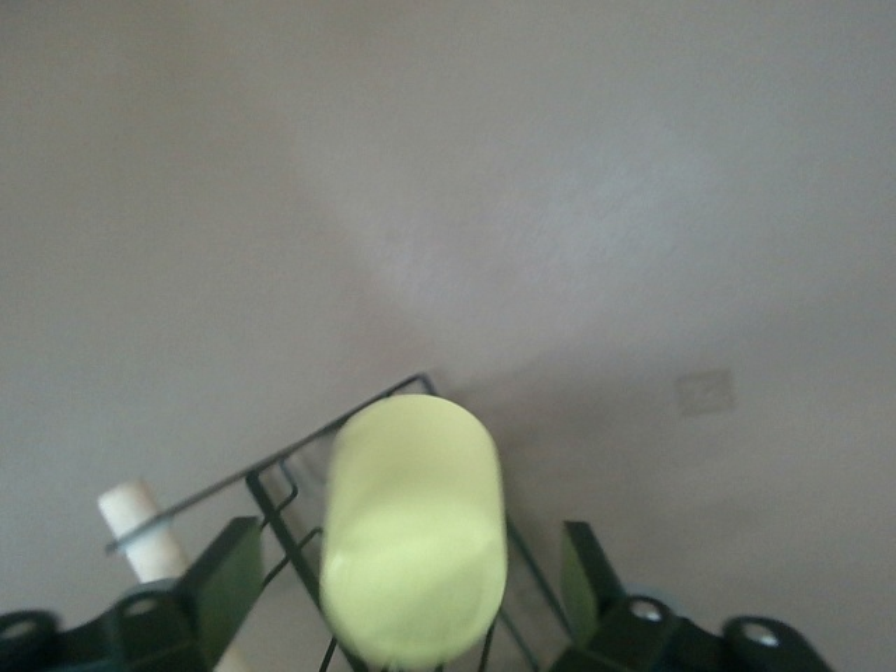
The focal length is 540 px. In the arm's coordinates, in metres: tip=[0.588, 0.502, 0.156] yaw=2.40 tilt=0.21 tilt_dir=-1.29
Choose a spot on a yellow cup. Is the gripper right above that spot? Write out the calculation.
Yellow cup: pixel (413, 525)
Where the gripper would land: (416, 534)
Offset right in the picture ≈ -0.001 m
Offset up in the picture ≈ 0.001 m
Picture right, in the arm's axes = (cos(yaw), sin(yaw)) = (cos(2.40), sin(2.40)) = (-0.737, 0.675)
Picture up, in the arm's axes = (-sin(yaw), cos(yaw)) = (-0.675, -0.737)
Move = offset right × picture right + offset up × picture up = -0.001 × (-0.737, 0.675) + 0.001 × (-0.675, -0.737) = (0.000, -0.001) m
New position = tip + move = (0.588, 0.502) + (0.000, -0.001) = (0.588, 0.501) m
Distance to move = √(0.000² + (-0.001)²) = 0.001 m
Lined up (within 0.02 m)? 0.001 < 0.02, so yes
